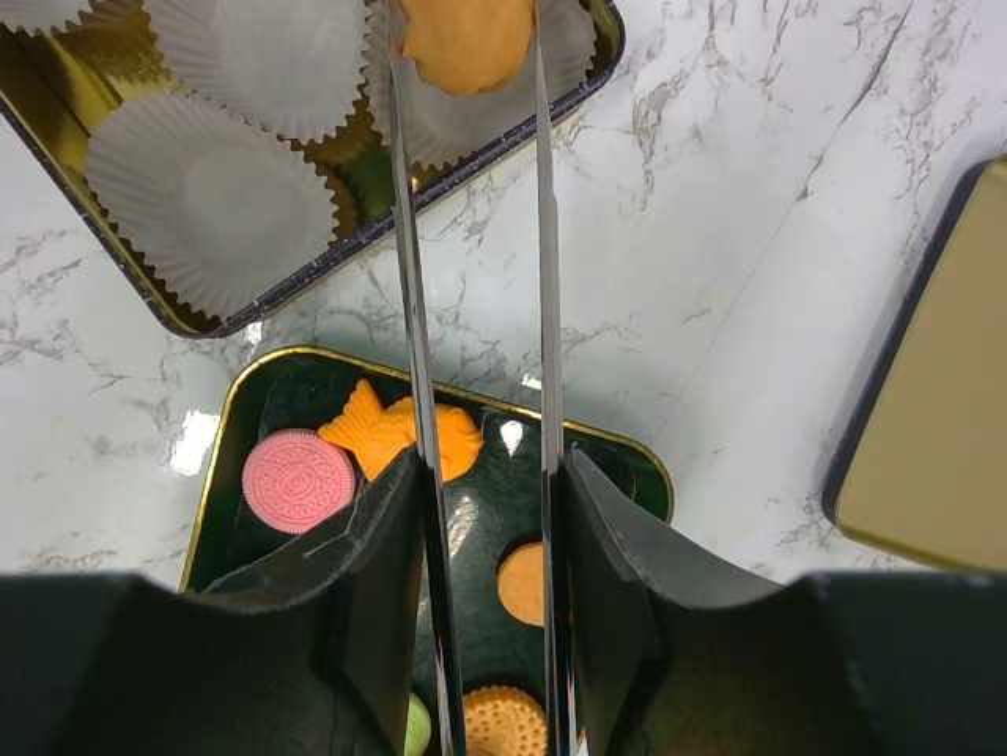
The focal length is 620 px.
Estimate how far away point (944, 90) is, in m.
0.250
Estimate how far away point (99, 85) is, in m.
0.206
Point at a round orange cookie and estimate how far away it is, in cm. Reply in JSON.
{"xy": [520, 578], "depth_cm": 26.6}
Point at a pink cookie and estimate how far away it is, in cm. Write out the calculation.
Location: (299, 479)
Opposite edges: (250, 506), (341, 450)
Size in pixels = √((341 − 250)² + (506 − 450)²) = 107 px
True size ≈ 4.4 cm
Depth = focal length × true size ÷ size in pixels = 620 × 4.4 ÷ 107 = 25.5 cm
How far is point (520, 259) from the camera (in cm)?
25.0
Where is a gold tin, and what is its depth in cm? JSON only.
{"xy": [68, 79], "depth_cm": 20.0}
